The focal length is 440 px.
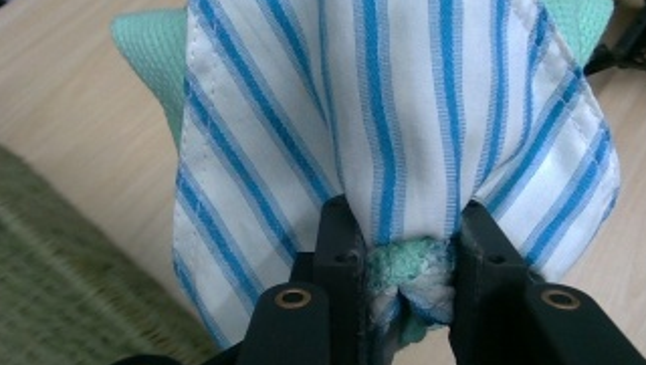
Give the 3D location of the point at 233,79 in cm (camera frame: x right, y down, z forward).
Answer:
(-2.0, -2.3, 10.3)

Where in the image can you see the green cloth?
(150, 45)

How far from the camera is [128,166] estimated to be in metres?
0.331

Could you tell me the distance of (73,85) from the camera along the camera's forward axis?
361 millimetres

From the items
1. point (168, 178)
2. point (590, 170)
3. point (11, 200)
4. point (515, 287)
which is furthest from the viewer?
point (168, 178)

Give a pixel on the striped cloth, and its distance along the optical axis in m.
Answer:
[388,89], 0.082 m

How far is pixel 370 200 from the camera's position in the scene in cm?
8.7

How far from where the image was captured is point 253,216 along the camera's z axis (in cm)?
11.0

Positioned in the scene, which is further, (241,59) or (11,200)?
(11,200)

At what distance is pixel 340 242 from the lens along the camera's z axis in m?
0.083

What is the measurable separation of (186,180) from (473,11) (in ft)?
0.240

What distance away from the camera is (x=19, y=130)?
0.347 meters

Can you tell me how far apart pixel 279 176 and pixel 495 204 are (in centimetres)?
5.1

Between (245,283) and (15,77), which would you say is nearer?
(245,283)

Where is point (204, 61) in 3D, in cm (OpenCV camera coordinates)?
(-2.6, -2.7, 10.2)

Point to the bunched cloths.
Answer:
[408, 271]

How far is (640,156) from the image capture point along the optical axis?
0.323 meters

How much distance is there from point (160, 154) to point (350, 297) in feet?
0.949

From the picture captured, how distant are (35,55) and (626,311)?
0.485m

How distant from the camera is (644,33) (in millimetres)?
294
